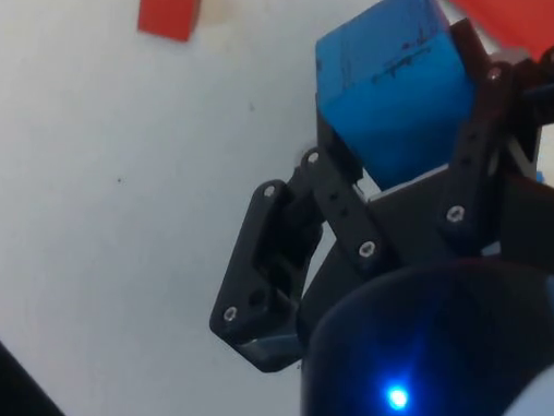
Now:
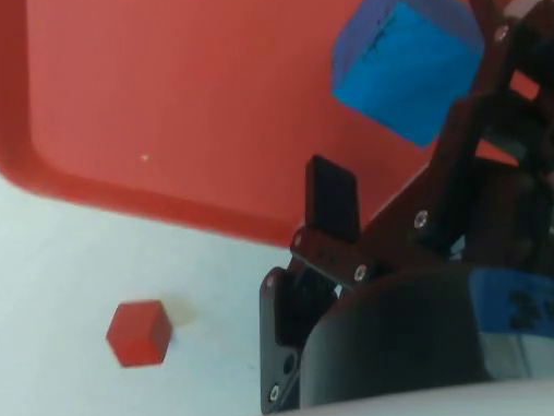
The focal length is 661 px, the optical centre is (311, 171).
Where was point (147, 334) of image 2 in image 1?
out of view
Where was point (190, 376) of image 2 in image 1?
[180, 95]
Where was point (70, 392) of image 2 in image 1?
[28, 70]
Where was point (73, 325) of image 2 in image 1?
out of view
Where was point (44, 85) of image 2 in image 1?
out of view
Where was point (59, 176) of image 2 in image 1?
out of view
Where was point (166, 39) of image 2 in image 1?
out of view
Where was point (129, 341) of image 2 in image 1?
out of view
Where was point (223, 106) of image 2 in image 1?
out of view
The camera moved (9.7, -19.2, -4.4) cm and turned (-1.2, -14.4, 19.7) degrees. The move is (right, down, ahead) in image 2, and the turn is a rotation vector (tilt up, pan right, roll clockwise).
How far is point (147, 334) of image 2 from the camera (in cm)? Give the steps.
In image 1: out of view, so can't triangulate
Depth by eye ≈ 41.1 cm
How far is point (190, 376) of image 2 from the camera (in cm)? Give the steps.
In image 1: (180, 95)
Lens distortion: small
Without the rotation = (180, 95) rotated by (1.2, 14.4, -19.7) degrees = (325, 103)
Disparity in y = 103 − 376 = -273 px
Pixels from centre = 103 − 171 = -68 px
Depth = (focal length × move down − pixels from centre × move ahead) ÷ disparity = (661 × (-19.2) − (-68) × (-4.4)) ÷ (-273) = (-12691.2 − 299.2) ÷ (-273) = -12990.4 ÷ (-273) = 47.6 cm
